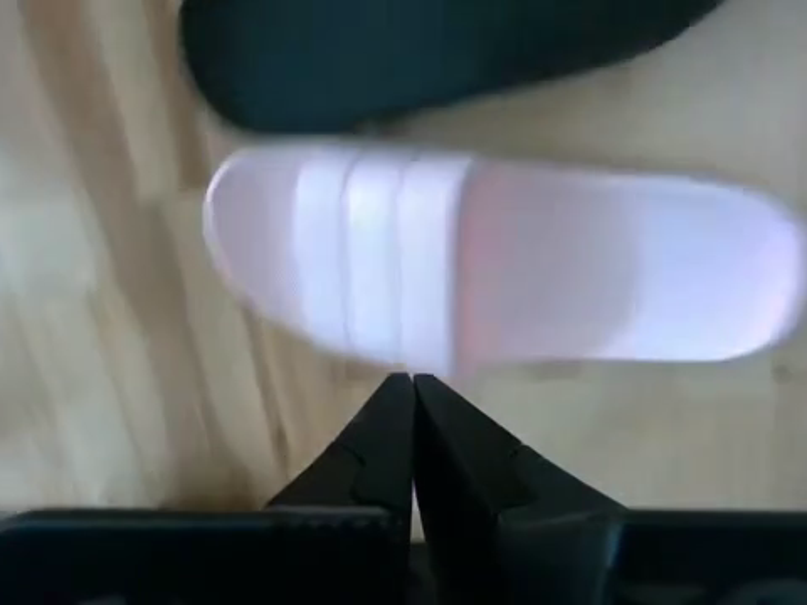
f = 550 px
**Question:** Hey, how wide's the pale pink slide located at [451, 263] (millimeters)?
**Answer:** 93

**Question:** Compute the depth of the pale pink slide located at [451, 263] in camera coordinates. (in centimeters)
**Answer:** 23.3

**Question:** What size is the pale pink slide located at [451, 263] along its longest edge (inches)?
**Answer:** 10.7

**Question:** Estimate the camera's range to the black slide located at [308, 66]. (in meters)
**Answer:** 0.228

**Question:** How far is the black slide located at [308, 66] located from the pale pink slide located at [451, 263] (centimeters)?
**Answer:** 10.2

